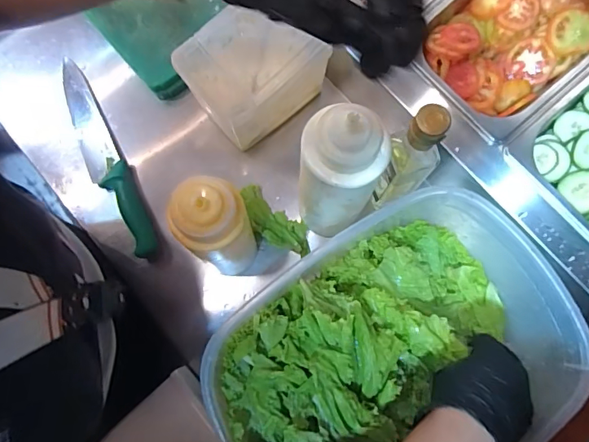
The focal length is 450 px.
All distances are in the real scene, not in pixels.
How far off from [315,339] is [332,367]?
33 mm

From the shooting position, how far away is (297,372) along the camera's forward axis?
425 mm

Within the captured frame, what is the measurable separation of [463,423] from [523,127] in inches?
13.09

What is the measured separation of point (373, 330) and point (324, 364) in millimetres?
71

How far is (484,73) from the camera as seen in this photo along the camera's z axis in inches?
21.30

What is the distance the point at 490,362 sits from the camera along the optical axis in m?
0.39

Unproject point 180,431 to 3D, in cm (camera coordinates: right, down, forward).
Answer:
(-12.5, 23.0, 49.6)

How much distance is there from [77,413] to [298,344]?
19.9cm

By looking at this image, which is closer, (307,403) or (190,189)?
(190,189)

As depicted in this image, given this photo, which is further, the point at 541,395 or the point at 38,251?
the point at 541,395

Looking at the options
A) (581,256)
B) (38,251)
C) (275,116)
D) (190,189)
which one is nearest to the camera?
(38,251)

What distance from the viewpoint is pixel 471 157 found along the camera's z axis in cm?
51.1

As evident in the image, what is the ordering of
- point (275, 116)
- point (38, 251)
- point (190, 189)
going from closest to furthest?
1. point (38, 251)
2. point (190, 189)
3. point (275, 116)

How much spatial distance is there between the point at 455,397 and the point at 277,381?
16.2 centimetres

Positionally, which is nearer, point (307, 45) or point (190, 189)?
point (190, 189)

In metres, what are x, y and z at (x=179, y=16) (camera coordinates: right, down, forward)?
(-0.157, -0.280, 0.619)

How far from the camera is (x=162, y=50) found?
2.018 ft

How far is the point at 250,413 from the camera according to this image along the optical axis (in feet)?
1.45

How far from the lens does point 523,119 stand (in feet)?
1.67

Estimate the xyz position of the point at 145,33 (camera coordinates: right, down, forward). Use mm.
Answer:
(-204, -256, 619)

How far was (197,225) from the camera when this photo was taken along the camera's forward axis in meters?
0.37

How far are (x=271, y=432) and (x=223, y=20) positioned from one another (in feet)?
1.47

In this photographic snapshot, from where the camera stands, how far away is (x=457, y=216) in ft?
1.62
